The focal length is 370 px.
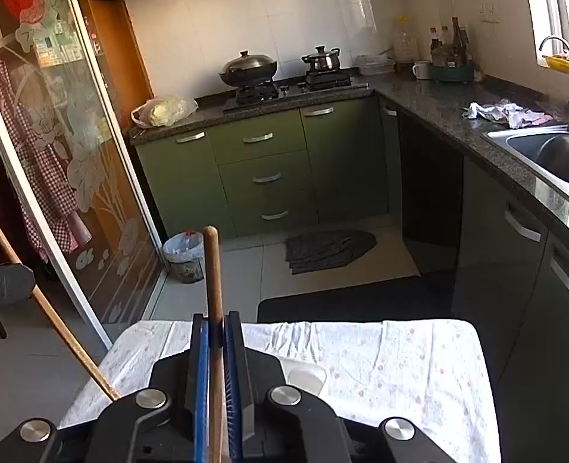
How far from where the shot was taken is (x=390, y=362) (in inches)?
18.25

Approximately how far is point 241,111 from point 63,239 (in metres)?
1.038

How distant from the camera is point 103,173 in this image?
1478mm

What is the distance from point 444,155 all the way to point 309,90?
3.135 ft

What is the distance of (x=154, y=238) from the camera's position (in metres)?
1.922

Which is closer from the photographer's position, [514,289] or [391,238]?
[514,289]

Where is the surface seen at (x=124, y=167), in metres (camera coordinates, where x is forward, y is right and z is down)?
(1.692, -0.789, -0.326)

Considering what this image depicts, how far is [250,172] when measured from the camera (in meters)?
1.873

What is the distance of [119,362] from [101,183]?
3.766 ft

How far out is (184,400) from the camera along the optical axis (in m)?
0.076

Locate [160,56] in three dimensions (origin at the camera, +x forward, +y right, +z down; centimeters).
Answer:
(202.2, -72.8, -111.1)

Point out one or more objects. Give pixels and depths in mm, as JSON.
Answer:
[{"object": "white holder", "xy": [304, 375], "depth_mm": 292}]

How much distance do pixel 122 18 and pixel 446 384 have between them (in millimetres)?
2377

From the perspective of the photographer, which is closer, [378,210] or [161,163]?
[161,163]

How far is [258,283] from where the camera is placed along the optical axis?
6.003ft

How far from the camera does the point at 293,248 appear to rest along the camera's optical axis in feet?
6.686

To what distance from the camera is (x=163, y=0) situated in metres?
1.845

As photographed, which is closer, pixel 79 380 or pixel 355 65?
pixel 79 380
